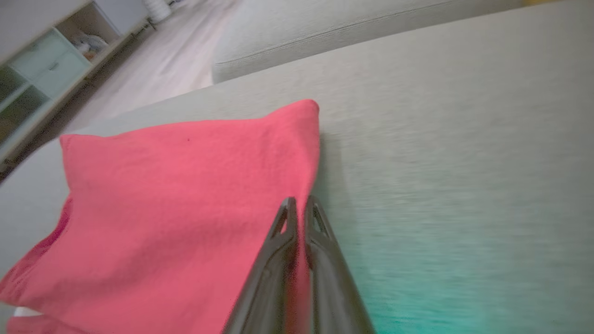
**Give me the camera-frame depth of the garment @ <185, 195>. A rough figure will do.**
0.13 m

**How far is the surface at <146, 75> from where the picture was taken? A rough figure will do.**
1.62 m

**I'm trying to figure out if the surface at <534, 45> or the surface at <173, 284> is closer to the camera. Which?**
The surface at <173, 284>

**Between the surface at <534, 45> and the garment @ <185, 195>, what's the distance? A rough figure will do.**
0.26 m

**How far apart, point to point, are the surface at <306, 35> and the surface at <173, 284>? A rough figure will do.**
0.40 m

